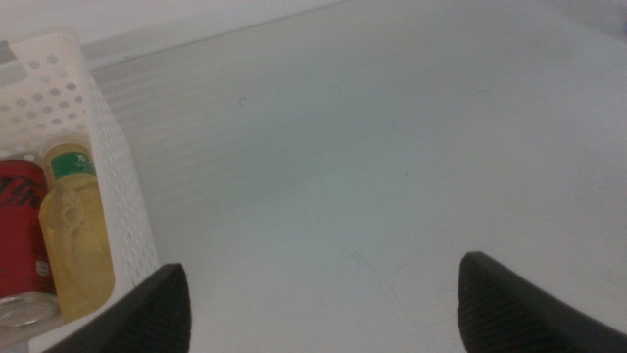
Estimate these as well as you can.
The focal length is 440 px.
Left or right of the claw is the red cola can? Answer in a sentence.
Relative to the gripper, the red cola can is on the left.
What about the dustbin, within 130 millimetres of the jaw tips? True or false?
false
Along the approach direction, how far must the gripper still advance to reach the yellow tea bottle? Answer in a sentence.
The gripper's remaining advance to be level with the yellow tea bottle is 199 millimetres.
hmm, the yellow tea bottle... left of my hand or right? Answer in a sentence.
In the photo, the yellow tea bottle is found to the left of the gripper.
I want to know how far the red cola can is from the camera. Answer in a sentence.
The distance between the camera and the red cola can comes out to 340 millimetres.
